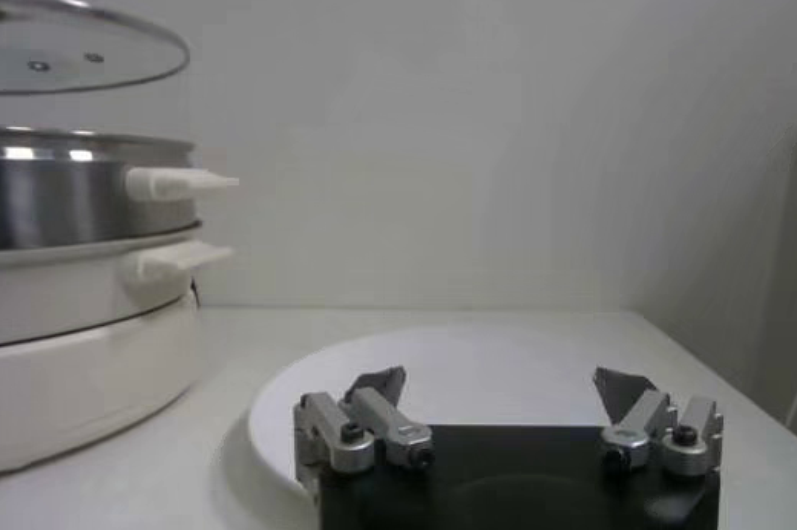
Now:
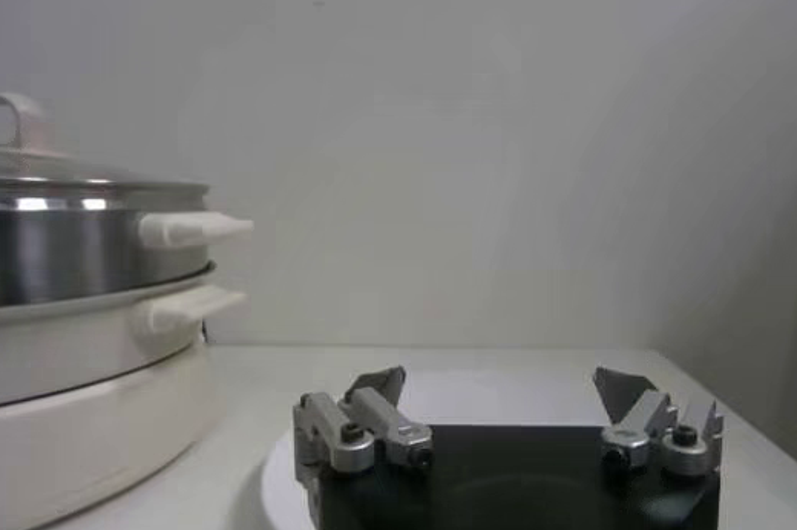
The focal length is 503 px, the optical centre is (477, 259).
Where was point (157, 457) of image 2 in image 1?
[150, 402]
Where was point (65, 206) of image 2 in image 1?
[52, 156]
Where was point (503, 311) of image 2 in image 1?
[487, 273]
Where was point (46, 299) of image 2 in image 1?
[37, 245]
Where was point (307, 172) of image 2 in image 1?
[292, 135]
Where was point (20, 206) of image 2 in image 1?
[8, 154]
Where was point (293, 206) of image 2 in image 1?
[279, 168]
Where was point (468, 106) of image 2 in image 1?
[451, 69]
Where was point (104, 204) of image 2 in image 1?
[91, 156]
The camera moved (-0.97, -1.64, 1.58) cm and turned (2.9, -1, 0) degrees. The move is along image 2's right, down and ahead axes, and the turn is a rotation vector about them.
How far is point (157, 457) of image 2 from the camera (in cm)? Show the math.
Match in image 1: (150, 402)
Lens distortion: small
Without the rotation = (150, 402) rotated by (-2.9, 1, 0) degrees = (157, 428)
Shift in y = 428 - 457 = -29 px
Pixels from centre = 428 - 259 = 169 px
Depth = (focal length * move down - pixels from centre * move ahead) / shift = (503 * (-1.64) - 169 * 1.58) / (-29) = (-824.92 - 267.02) / (-29) = -1091.94 / (-29) = 37.7 cm
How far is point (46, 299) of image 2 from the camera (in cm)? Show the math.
Match in image 1: (37, 245)
Lens distortion: small
Without the rotation = (37, 245) rotated by (-2.9, 1, 0) degrees = (52, 270)
Shift in y = 270 - 299 = -29 px
Pixels from centre = 270 - 259 = 11 px
Depth = (focal length * move down - pixels from centre * move ahead) / shift = (503 * (-1.64) - 11 * 1.58) / (-29) = (-824.92 - 17.38) / (-29) = -842.3 / (-29) = 29.0 cm
